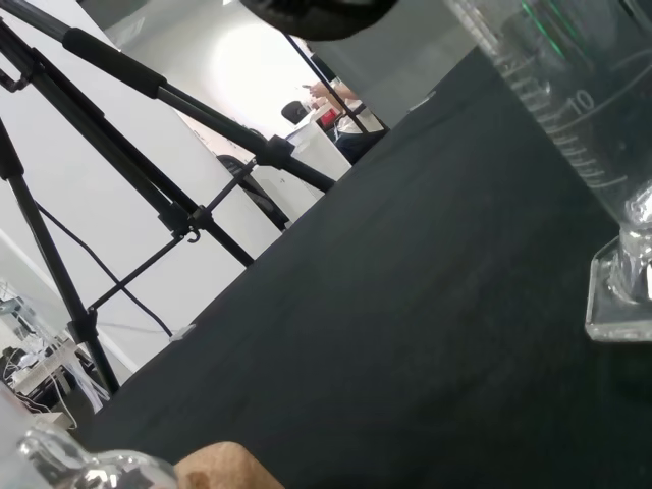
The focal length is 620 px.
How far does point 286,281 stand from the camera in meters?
0.461

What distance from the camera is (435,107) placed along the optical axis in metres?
0.660

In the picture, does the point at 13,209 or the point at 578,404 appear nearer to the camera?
the point at 578,404

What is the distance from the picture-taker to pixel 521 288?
196 mm

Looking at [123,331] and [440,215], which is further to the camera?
[123,331]

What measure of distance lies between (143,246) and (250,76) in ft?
14.293

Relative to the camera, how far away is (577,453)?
12.4 centimetres

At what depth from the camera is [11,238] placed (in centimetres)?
218.3

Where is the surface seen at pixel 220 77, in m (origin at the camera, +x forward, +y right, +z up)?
(6.251, -1.082, 1.680)

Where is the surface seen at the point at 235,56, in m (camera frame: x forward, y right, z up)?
(6.171, -0.917, 1.869)

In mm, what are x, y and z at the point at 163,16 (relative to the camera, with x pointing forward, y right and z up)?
(6073, -1598, 2218)

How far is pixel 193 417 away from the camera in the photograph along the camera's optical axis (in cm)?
33.9

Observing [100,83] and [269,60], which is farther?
[269,60]

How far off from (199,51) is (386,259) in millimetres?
6310

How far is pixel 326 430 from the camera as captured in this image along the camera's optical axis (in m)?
0.210

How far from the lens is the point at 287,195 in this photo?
279.1 cm

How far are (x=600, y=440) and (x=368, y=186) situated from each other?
17.17 inches

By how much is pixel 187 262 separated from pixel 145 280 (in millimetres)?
183

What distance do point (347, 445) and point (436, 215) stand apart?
0.166 meters

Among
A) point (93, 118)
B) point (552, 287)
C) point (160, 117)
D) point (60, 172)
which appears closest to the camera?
point (552, 287)

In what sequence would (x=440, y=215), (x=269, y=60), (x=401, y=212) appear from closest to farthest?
(x=440, y=215) → (x=401, y=212) → (x=269, y=60)

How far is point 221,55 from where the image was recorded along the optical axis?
20.289ft

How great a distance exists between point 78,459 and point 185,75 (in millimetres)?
6501
